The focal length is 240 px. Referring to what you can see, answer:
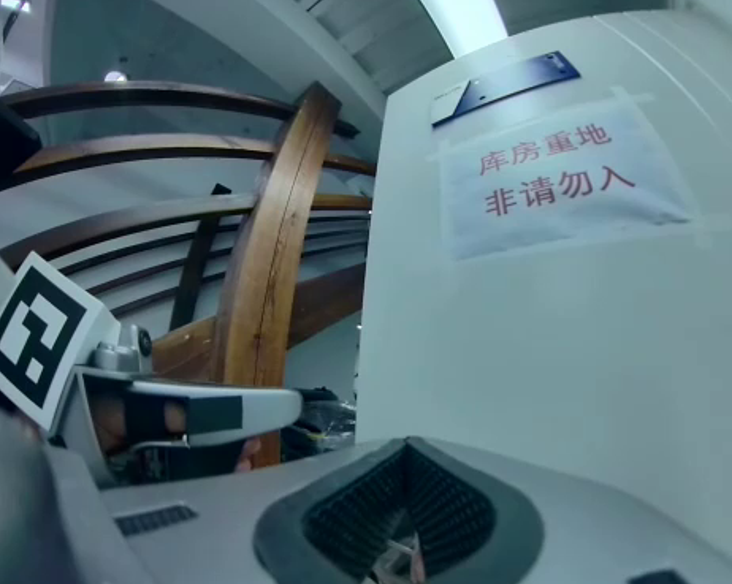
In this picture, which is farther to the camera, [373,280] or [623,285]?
[373,280]

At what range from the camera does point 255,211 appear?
0.608m

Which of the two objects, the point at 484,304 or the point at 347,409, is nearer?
the point at 484,304

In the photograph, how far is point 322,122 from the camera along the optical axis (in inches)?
31.50

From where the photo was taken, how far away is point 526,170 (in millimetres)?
248

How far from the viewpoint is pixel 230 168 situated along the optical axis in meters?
1.903

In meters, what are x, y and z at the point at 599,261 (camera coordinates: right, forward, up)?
(0.223, 0.167, 0.036)

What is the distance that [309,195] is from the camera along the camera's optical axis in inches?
28.05

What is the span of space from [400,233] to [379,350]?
182 millimetres

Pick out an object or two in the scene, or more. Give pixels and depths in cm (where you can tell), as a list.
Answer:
- paper sign (564, 185): 20.9 cm
- key (395, 565)
- small blue plate (510, 81)

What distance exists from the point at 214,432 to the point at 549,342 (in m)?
0.269

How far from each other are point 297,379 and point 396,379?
1.785 m

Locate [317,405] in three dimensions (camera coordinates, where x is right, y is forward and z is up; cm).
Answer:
(-26.2, 115.7, -57.9)

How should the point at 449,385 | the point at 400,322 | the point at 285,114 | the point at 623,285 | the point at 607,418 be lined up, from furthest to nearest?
the point at 285,114
the point at 400,322
the point at 449,385
the point at 623,285
the point at 607,418

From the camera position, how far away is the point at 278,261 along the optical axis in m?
0.609

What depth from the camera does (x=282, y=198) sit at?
0.644m

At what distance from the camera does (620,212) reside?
160mm

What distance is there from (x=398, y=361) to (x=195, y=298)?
1.772 metres
